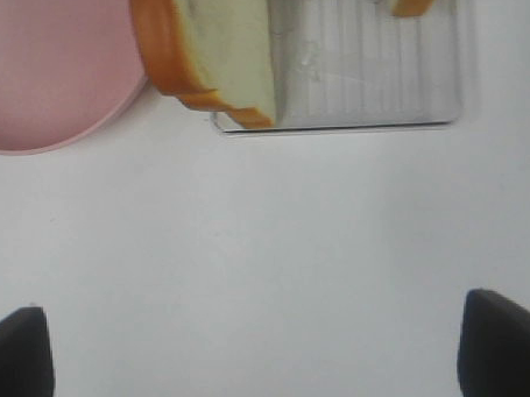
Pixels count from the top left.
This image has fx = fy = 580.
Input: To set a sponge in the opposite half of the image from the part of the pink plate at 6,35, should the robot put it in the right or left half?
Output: Right.
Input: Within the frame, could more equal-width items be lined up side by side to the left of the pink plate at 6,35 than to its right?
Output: No.
